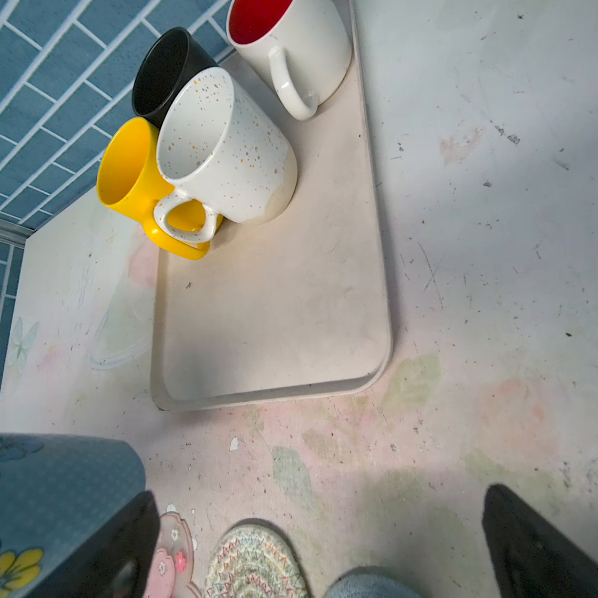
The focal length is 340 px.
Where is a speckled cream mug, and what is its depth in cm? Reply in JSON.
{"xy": [224, 152], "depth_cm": 24.3}
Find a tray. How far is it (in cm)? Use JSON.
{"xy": [270, 318], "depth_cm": 30.3}
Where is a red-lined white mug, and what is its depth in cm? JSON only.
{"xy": [290, 38], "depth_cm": 26.2}
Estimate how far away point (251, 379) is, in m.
0.300
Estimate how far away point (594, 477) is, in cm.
17.4
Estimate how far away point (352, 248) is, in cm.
27.4
